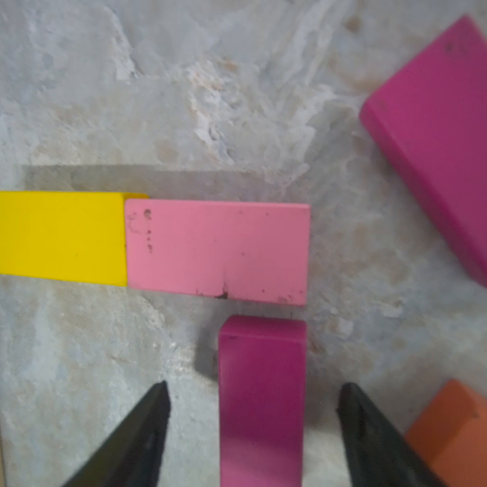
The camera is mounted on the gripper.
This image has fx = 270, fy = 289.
the orange block at pixel (x=475, y=445) horizontal side vs hand: right
the yellow block at pixel (x=55, y=234) or the magenta block at pixel (x=261, y=343) nearest fingertips: the magenta block
